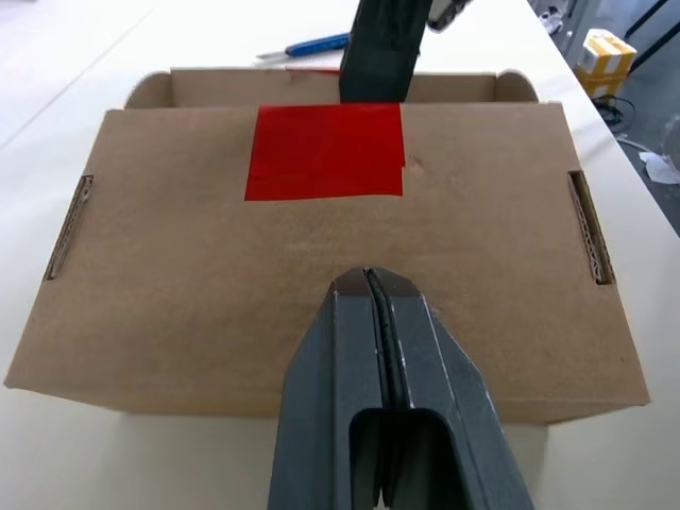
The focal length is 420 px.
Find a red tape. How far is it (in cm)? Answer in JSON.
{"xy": [326, 151], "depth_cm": 13.0}
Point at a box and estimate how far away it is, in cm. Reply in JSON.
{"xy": [199, 254], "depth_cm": 11.4}
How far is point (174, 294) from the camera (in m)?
0.108
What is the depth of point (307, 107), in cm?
14.1
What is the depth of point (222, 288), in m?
0.107
